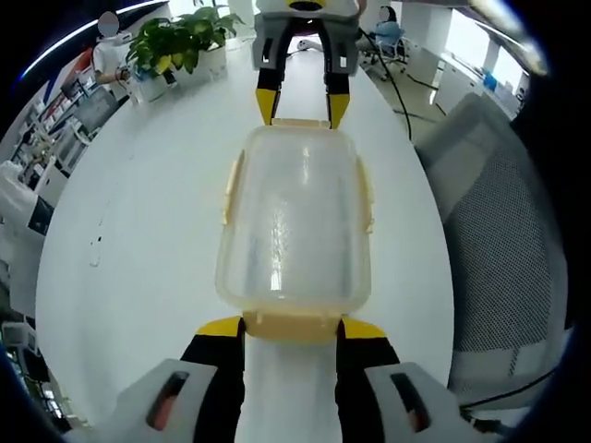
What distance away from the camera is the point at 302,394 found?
150mm

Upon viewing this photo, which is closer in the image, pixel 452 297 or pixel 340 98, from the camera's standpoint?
pixel 340 98

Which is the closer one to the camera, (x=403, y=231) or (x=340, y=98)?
(x=340, y=98)

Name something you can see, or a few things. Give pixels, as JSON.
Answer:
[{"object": "container", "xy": [295, 221]}]

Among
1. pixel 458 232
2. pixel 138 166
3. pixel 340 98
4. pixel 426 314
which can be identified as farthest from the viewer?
pixel 138 166

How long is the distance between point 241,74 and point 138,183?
466mm

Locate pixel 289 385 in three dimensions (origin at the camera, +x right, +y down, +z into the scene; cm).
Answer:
(-0.4, 16.4, 15.5)

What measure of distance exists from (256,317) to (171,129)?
46.5cm

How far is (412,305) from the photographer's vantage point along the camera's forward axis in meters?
0.184

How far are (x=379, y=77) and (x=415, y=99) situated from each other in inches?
24.82

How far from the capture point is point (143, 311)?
0.190m

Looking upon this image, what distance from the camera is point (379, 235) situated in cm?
22.3

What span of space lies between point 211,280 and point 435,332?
281 mm

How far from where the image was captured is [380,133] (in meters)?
0.307

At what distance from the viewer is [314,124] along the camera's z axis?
0.572ft

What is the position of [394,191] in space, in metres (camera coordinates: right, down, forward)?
(0.145, -0.052, 0.250)

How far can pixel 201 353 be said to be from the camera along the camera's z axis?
67 millimetres

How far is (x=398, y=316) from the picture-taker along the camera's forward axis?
0.594 ft
